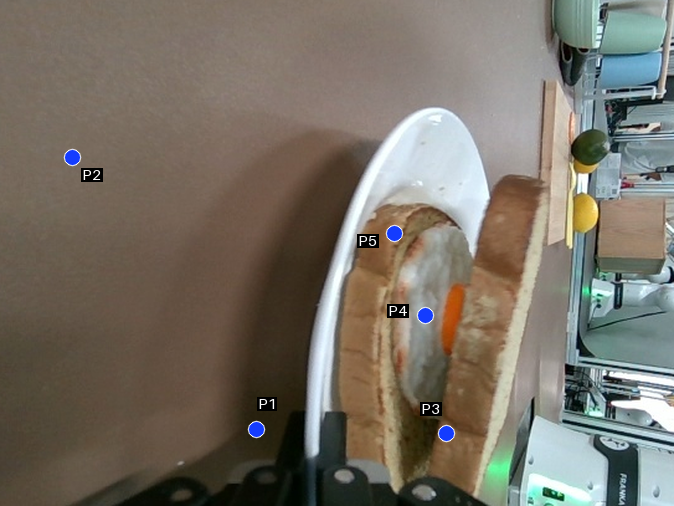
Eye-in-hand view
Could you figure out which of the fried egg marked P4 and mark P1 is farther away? the fried egg marked P4
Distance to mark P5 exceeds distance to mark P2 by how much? 3.6 in
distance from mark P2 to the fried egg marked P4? 5.7 in
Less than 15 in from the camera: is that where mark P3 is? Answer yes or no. yes
